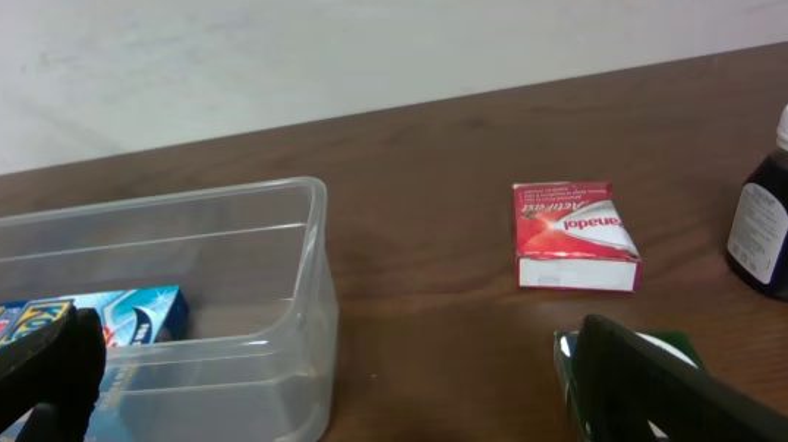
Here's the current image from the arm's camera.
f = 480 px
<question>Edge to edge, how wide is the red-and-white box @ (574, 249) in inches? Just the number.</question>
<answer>2.6</answer>
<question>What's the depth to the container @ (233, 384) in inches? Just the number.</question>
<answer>8.3</answer>
